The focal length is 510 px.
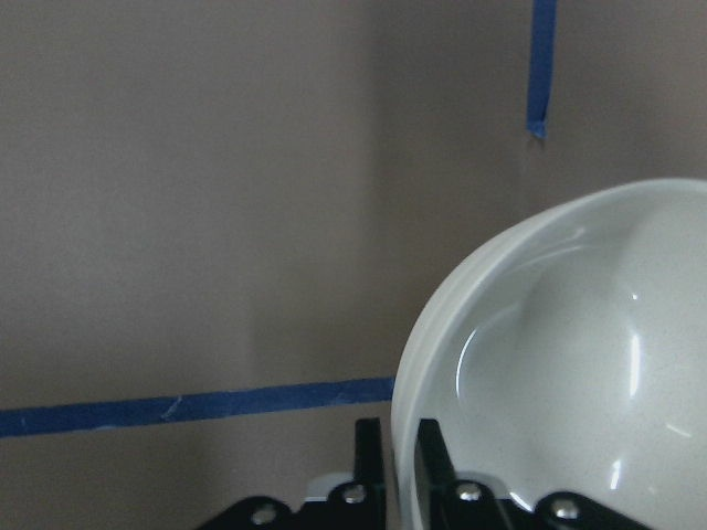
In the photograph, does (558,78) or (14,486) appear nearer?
(14,486)

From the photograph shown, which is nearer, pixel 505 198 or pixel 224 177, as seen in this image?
pixel 224 177

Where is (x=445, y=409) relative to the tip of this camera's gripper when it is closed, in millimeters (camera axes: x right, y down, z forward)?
(21, -4, 31)

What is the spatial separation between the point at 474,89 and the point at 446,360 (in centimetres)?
10.2

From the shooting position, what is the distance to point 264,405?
191 mm

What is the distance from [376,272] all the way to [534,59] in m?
0.101

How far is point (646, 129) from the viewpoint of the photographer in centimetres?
21.1

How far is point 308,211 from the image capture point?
0.604 feet

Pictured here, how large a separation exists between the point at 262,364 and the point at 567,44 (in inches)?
6.63

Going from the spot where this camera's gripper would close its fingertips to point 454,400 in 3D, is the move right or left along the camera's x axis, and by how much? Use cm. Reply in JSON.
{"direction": "right", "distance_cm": 2.4}

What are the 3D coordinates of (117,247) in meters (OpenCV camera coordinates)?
(-0.080, -0.006, 0.172)

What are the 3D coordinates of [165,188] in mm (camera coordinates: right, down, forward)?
(-64, -27, 172)

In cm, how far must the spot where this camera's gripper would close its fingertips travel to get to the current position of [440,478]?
4.0

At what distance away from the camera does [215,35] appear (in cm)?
16.9

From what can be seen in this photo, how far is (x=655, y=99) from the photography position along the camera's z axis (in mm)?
210

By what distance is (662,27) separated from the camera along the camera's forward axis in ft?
0.674

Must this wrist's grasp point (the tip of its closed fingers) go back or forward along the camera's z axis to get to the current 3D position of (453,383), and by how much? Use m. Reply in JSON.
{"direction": "forward", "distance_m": 0.032}

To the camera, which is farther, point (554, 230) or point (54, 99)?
point (554, 230)

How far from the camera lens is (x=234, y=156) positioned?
0.576ft

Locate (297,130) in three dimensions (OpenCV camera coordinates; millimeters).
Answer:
(-21, -48, 179)

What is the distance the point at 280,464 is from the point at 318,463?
0.59 inches

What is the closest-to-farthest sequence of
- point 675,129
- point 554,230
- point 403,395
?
point 403,395 < point 554,230 < point 675,129

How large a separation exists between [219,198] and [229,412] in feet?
0.257

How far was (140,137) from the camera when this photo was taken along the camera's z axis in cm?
16.8

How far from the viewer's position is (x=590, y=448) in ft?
0.638

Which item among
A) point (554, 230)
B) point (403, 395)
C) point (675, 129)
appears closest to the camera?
point (403, 395)

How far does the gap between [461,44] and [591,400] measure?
0.466ft
